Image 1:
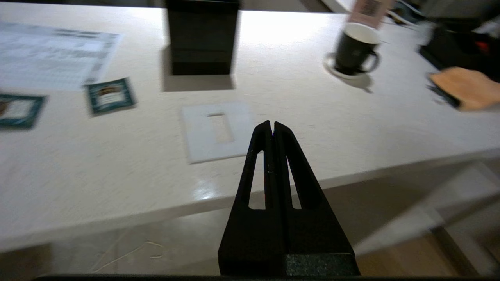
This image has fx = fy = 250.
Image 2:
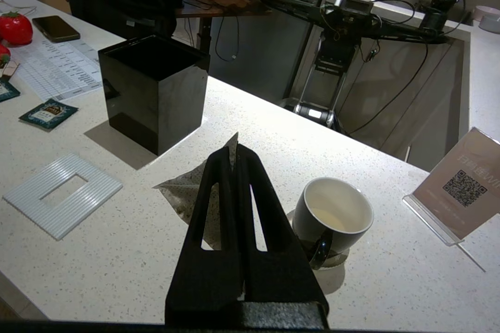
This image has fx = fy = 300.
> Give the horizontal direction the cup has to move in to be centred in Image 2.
left
